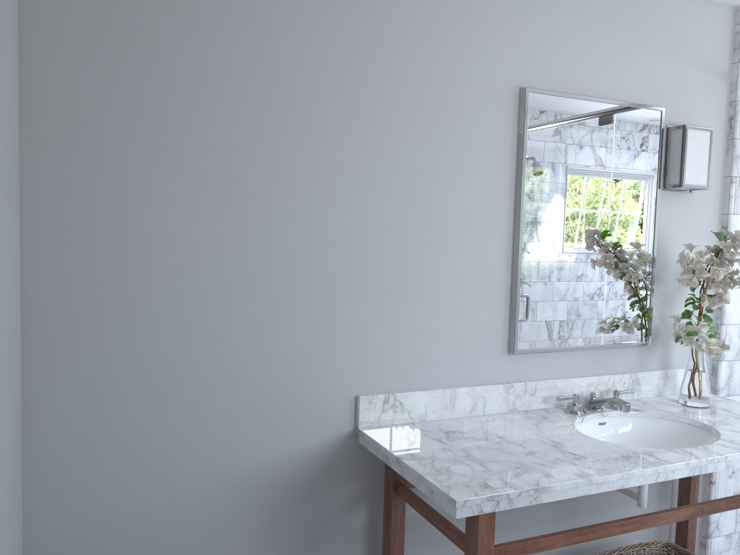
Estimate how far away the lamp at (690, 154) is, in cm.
264.7
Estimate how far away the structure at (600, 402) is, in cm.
247.6
